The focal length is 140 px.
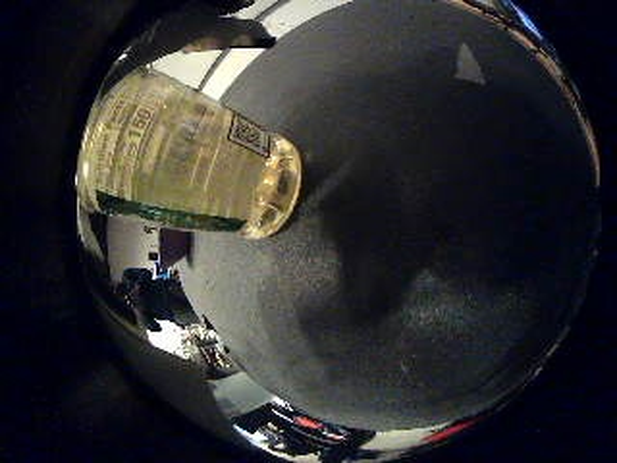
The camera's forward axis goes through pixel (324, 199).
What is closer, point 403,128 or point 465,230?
point 465,230

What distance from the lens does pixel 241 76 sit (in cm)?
39.6

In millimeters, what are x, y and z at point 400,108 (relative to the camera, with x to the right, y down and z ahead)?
(37, -48, 75)

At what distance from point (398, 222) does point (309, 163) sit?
0.066 metres

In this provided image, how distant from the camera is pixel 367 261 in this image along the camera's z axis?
0.211ft

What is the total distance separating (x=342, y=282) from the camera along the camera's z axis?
67 mm

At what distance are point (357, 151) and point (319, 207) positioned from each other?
0.039 metres

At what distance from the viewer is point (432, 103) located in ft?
0.218

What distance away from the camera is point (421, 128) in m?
0.067

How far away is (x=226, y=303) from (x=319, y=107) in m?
0.220

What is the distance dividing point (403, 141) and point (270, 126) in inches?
5.11

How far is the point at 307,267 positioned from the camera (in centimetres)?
7.8

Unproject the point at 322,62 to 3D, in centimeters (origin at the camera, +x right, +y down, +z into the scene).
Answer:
(-1.5, -14.5, 13.2)

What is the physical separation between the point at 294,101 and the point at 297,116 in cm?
2.8

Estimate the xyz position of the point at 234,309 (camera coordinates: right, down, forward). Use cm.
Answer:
(-10.3, 12.0, 10.3)

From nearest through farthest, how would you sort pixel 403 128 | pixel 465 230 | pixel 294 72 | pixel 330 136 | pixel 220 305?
pixel 465 230 < pixel 403 128 < pixel 330 136 < pixel 220 305 < pixel 294 72

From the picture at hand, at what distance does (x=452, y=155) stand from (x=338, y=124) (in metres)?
0.070

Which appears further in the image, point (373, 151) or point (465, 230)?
point (373, 151)

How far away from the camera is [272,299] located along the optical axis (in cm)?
8.3

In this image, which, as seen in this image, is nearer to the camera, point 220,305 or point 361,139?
point 361,139

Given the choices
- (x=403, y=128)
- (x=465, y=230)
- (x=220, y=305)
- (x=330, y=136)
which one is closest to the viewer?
(x=465, y=230)

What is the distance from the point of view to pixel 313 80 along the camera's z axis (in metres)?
0.127

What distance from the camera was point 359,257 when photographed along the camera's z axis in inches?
2.61
